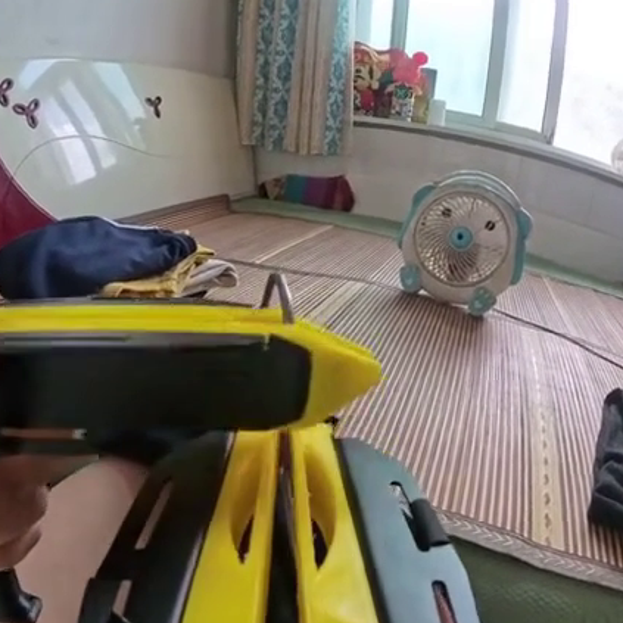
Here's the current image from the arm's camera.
Out of pixel (x=50, y=573) and pixel (x=539, y=177), the one further from the camera is pixel (x=539, y=177).
The Euclidean distance from pixel (x=50, y=573) to pixel (x=539, y=177) measures two hundred seventy-three centimetres.
Seen from the camera, pixel (x=18, y=162) lies at a depth of one hundred twenty-two centimetres.
Pixel (x=365, y=305) sits one hundred sixteen centimetres from the camera.
